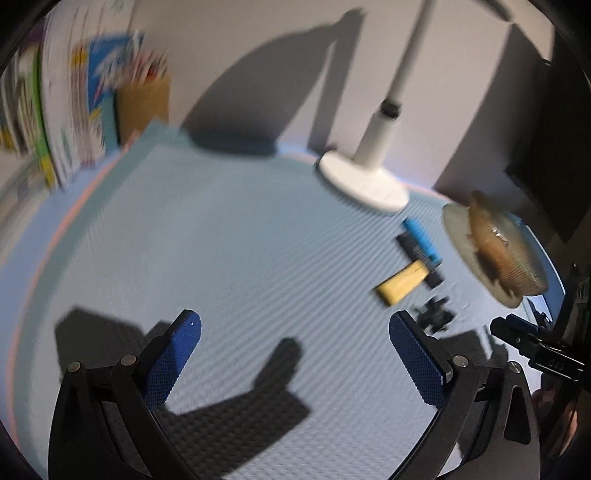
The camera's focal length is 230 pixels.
### Which would the camera see as farther away: the yellow bar located at (402, 283) or the spot at (233, 284)? Return JSON.
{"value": "yellow bar located at (402, 283)"}

### Find the distance between the brown holder located at (143, 109) and the camera. I need it in meters. Return JSON.
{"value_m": 0.241}

### Guess how far the spot at (303, 72) is from the lens. I need it in meters. Return JSON.
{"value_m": 0.290}

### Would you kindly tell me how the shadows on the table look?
Dark and clearly visible.

### Checking: how far is the black block located at (407, 245) from my camera right now in meters? Return JSON.
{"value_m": 0.259}

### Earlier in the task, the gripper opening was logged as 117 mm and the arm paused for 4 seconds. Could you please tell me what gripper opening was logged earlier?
The gripper opening was logged as 117 mm.

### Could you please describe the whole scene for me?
Two black gripper fingers with dark blue textured pads reach over a grey-blue tabletop. On the right side of the table are a yellow block, a blue piece, some dark items and a brown rounded object, near the white base of a stand. Books and a brown container holding pencil-like sticks are at the back left.

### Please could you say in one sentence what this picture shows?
It shows a gripper's view of a grey-blue table with a few small objects on the right, a white stand base, and books at the back left.

